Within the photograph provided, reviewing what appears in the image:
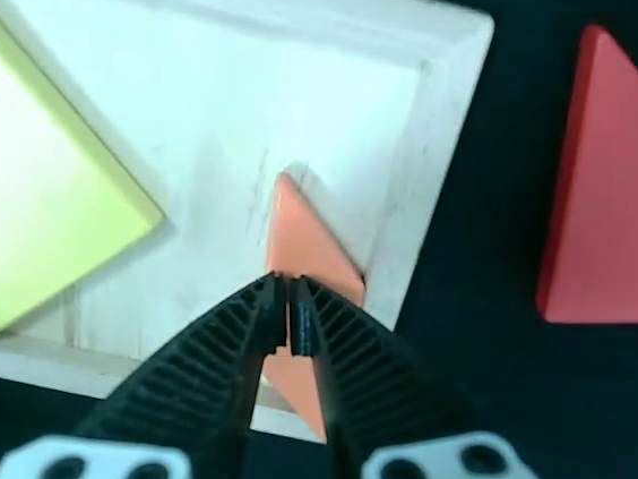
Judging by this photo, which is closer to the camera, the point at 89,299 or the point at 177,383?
the point at 177,383

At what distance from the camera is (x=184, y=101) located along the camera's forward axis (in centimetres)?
11.5

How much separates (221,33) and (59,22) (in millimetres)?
35

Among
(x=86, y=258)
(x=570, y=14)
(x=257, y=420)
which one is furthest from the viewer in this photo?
(x=257, y=420)

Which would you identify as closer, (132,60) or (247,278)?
(132,60)

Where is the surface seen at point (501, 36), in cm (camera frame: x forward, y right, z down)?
(10.5, 3.8, -4.2)

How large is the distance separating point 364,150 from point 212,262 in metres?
0.050

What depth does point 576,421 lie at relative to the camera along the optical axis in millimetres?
154

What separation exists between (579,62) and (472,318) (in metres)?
0.068

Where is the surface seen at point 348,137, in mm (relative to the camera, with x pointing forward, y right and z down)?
(116, 7, -23)

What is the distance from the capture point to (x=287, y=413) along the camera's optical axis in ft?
0.495

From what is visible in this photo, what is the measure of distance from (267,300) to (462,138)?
0.057 metres

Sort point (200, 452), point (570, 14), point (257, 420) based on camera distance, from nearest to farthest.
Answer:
point (200, 452), point (570, 14), point (257, 420)

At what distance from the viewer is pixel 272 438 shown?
16.5 cm

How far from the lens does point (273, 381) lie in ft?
0.481

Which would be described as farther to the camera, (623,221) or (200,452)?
(623,221)

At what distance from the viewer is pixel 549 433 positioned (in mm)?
157

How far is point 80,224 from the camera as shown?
128 mm

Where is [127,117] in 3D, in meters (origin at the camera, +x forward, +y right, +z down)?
(0.118, -0.044, -0.028)

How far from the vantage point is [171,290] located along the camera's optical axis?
0.140 metres

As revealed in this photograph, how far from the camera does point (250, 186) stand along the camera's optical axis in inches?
4.88

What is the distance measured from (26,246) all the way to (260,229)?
60 millimetres
